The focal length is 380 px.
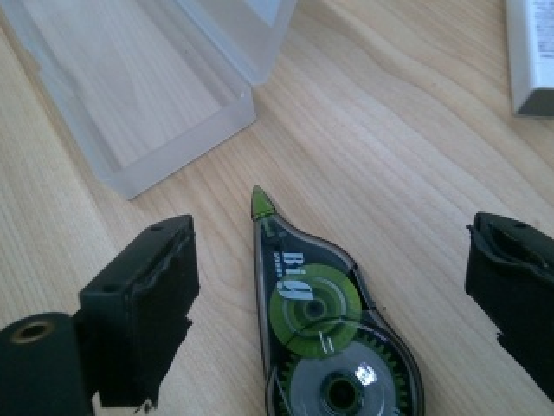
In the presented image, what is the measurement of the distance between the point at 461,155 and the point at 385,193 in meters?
0.04

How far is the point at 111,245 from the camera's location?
15.9 centimetres

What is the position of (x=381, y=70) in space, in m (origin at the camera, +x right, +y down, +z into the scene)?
(0.050, -0.066, 0.177)

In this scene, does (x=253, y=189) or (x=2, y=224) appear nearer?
(x=253, y=189)

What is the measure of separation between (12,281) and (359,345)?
14.0 centimetres

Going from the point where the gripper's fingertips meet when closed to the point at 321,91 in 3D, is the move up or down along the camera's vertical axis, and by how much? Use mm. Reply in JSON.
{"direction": "up", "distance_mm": 62}

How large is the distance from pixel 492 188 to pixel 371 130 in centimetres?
5.5

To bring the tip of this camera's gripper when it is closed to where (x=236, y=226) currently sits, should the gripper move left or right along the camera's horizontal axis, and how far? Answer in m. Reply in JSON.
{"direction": "left", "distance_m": 0.032}

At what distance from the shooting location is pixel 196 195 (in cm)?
16.3

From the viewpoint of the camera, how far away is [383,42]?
18.4cm

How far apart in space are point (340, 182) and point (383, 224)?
25mm

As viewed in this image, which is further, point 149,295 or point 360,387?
point 360,387

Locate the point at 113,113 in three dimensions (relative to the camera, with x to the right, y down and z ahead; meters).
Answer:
(-0.079, -0.046, 0.186)

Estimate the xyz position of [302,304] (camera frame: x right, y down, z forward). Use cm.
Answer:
(0.9, 3.2, 12.6)

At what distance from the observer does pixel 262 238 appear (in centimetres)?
13.8

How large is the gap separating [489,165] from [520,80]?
40 millimetres

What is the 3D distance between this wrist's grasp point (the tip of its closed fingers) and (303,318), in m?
0.03

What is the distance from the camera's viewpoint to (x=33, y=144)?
0.18m

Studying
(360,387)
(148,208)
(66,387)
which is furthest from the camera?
(148,208)

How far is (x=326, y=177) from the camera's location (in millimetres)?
159

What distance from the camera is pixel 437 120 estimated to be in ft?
0.53

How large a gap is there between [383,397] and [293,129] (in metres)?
0.11

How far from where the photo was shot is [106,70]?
19.8 centimetres

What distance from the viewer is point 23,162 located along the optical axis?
0.595 ft

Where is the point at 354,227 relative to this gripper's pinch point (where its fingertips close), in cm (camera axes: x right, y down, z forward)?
(1.5, 0.1, 3.7)

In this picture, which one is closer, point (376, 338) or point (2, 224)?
point (376, 338)

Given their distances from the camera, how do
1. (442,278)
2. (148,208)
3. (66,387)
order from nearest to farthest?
1. (66,387)
2. (442,278)
3. (148,208)
